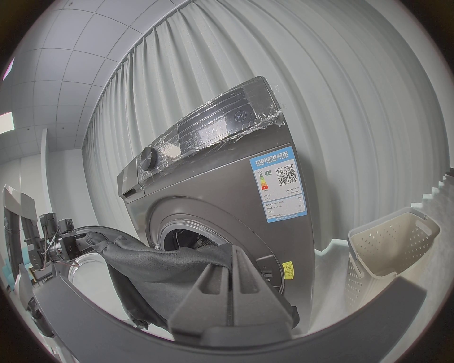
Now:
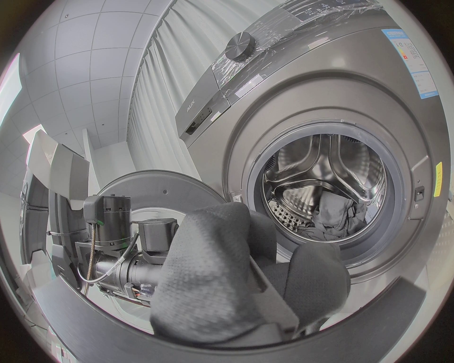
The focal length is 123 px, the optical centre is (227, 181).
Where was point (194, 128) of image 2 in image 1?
[128, 194]
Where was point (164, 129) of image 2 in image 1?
[118, 153]
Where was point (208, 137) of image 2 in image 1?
[136, 205]
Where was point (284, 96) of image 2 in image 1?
[172, 201]
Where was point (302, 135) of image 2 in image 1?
[180, 227]
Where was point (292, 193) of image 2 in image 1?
hidden
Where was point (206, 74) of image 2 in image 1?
[134, 162]
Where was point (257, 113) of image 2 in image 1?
[160, 205]
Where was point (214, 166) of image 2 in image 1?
[141, 225]
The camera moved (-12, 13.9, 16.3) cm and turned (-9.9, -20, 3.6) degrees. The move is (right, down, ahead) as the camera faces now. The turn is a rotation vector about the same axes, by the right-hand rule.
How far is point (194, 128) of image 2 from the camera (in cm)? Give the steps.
Match in image 1: (128, 194)
Lens distortion: too large to triangulate
Depth by eye ≈ 31.4 cm
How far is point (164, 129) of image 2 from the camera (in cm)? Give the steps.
Match in image 1: (118, 153)
Lens distortion: too large to triangulate
Depth by eye ≈ 137.2 cm
